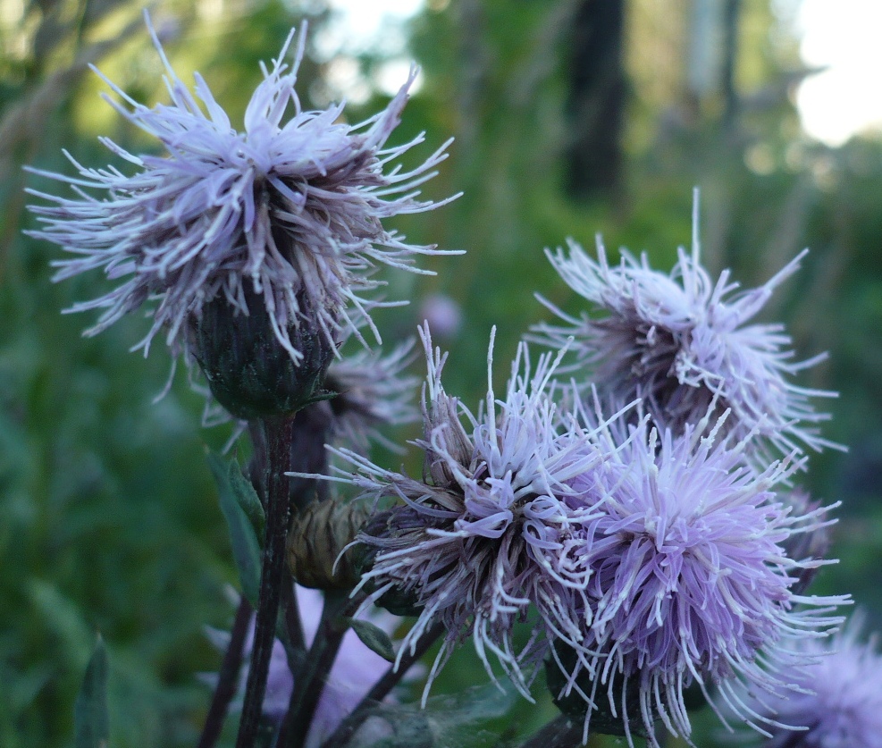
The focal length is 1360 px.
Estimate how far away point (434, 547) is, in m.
0.07
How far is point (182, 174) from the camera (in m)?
0.08
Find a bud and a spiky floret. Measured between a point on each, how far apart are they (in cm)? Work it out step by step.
Bud: pixel (260, 358), depth ≈ 7.7 cm
Spiky floret: pixel (240, 208), depth ≈ 7.5 cm
Difference across the image ≈ 0.8 cm
Depth difference = 7.7 - 7.5 = 0.2 cm
Total distance = sqrt(difference across the image^2 + depth difference^2) = sqrt(0.8^2 + 0.2^2) = 0.8 cm
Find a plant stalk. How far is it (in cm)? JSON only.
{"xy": [268, 574], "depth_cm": 7.7}
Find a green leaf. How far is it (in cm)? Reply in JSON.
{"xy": [239, 525], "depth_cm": 8.7}
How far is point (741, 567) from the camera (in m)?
0.08
